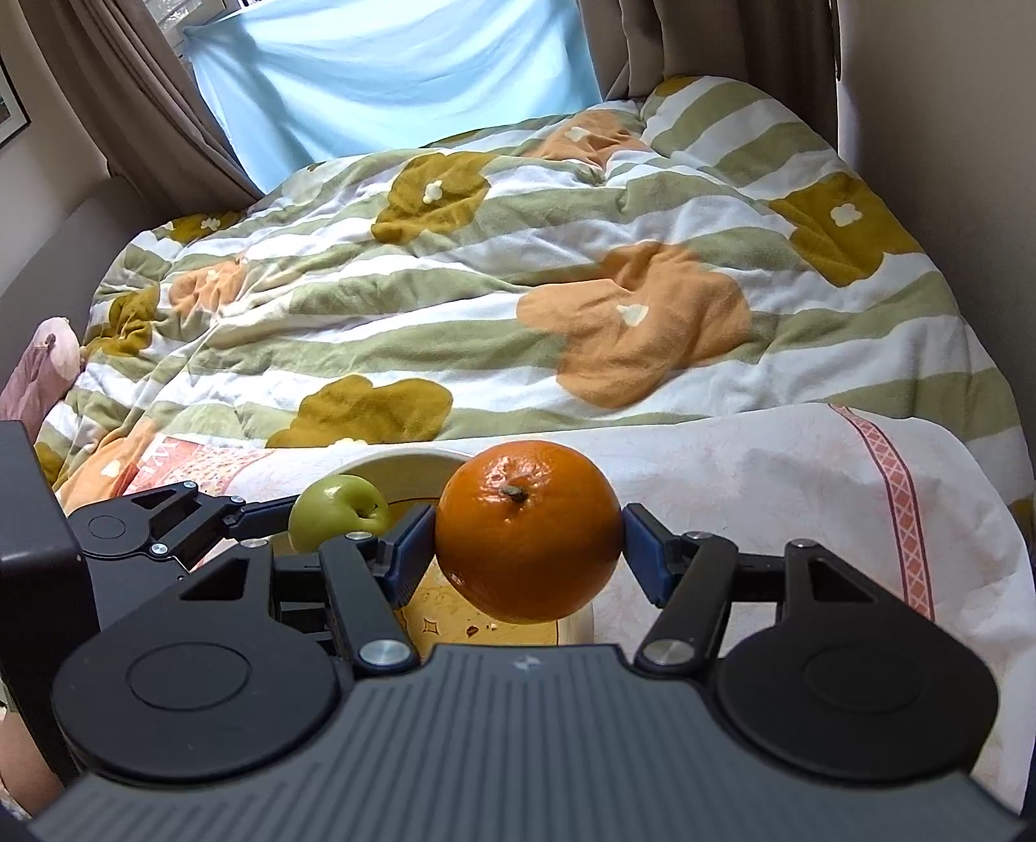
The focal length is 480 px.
If a tool must reach the large orange at column 526, row 519 from the side facing the apple at column 340, row 504, is that right or left, from the camera's view? Answer: left
Someone sees this photo reflected in a mirror. Which half, left or right, should they look at to find the apple at column 340, row 504? Answer: right
Leaving out the nearer of the large orange at column 526, row 519 and the apple at column 340, row 504 to the camera, is the large orange at column 526, row 519 the one left? Answer: no
